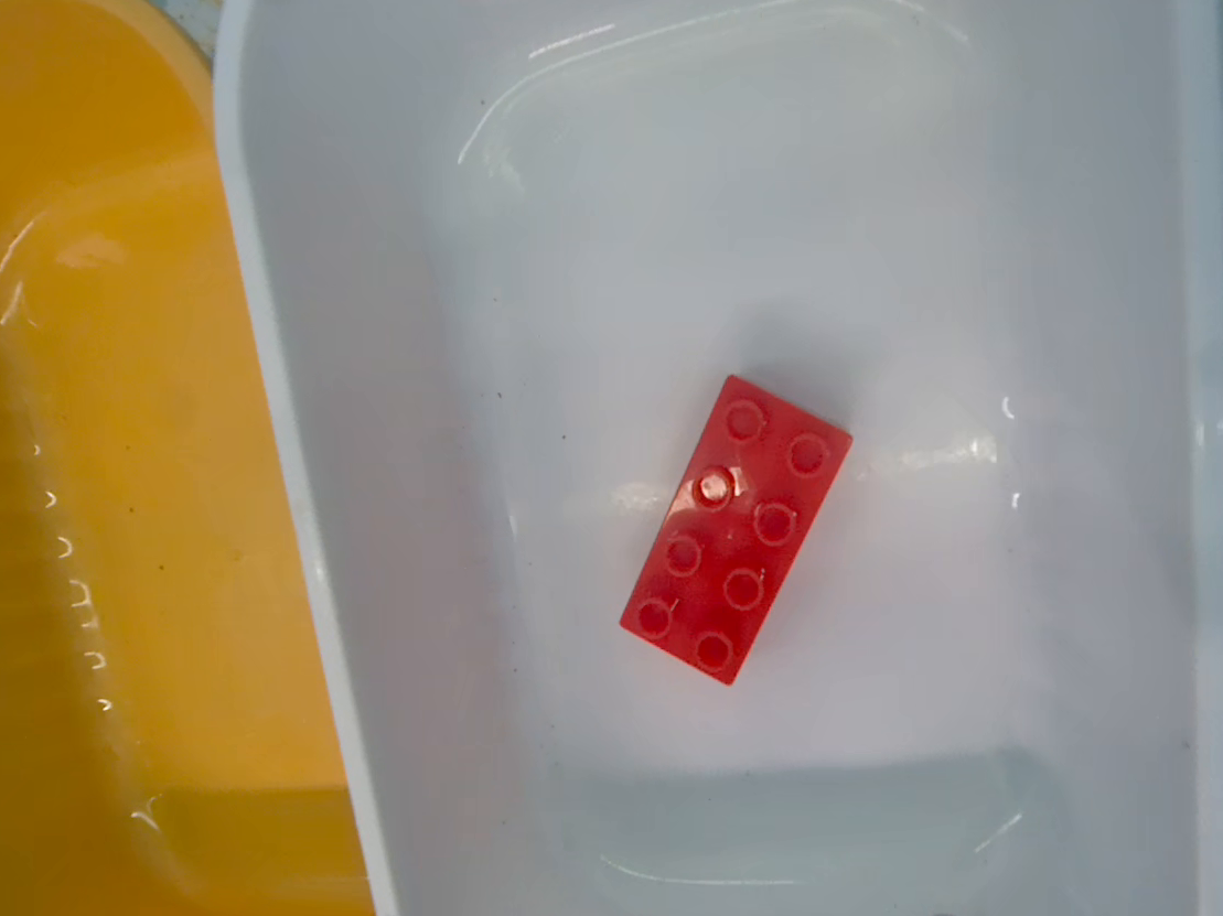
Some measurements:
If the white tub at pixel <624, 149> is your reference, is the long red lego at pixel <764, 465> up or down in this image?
down
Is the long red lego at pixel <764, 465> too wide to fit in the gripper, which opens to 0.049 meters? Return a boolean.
false
